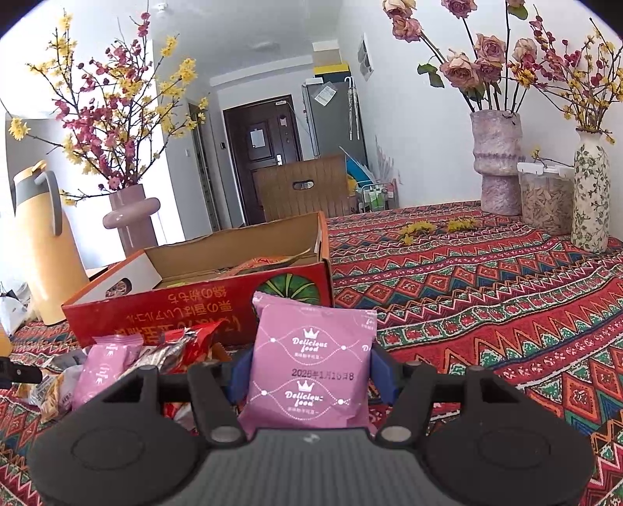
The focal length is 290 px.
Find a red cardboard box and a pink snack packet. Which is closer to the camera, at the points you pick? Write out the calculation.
Red cardboard box: pixel (189, 296), depth ≈ 23.7 cm
Pink snack packet: pixel (310, 369), depth ≈ 11.3 cm
Compare the depths: 11.3 < 23.7
Closer to the camera: pink snack packet
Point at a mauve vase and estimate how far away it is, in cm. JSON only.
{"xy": [131, 215], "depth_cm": 52.8}
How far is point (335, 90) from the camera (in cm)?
257.8
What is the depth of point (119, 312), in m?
0.246
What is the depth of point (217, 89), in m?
3.682
